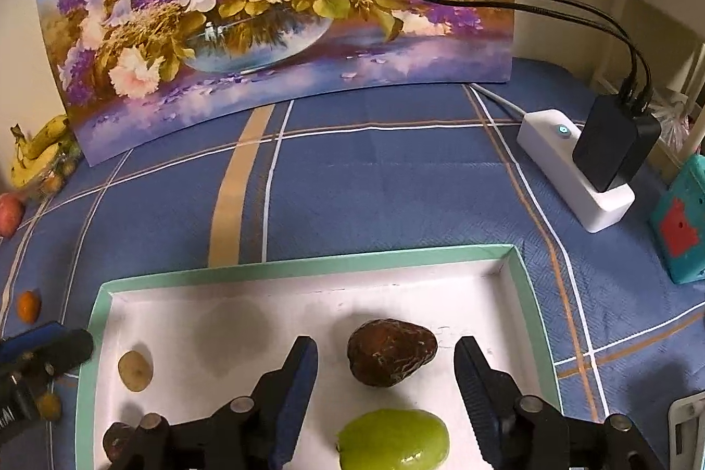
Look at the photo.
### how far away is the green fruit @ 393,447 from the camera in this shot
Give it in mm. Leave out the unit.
115

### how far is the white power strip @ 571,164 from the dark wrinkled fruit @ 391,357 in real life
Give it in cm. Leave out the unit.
19.5

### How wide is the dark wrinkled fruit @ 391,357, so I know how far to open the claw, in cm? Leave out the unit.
4.2

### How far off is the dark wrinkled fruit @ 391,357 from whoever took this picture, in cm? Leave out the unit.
14.3

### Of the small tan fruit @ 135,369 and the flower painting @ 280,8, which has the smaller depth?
small tan fruit

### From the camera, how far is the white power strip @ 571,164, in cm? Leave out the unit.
20.7

